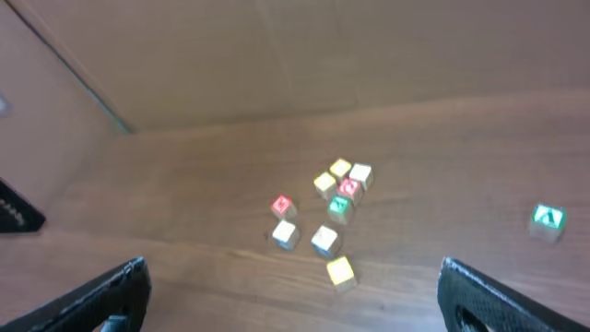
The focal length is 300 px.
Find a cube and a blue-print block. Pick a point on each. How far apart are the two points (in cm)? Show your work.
Cube: at (548, 219), depth: about 35.8 cm
Blue-print block: at (324, 241), depth: about 44.6 cm
Difference in the image plane: about 26.5 cm
Depth difference = 44.6 - 35.8 = 8.8 cm
Straight-line distance = sqrt(difference in the image plane^2 + depth difference^2) = sqrt(26.5^2 + 8.8^2) = 27.9 cm
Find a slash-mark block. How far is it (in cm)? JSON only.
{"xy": [285, 234], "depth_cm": 47.8}
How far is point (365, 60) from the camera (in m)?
0.605
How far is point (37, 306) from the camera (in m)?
0.601
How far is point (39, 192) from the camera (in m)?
0.873
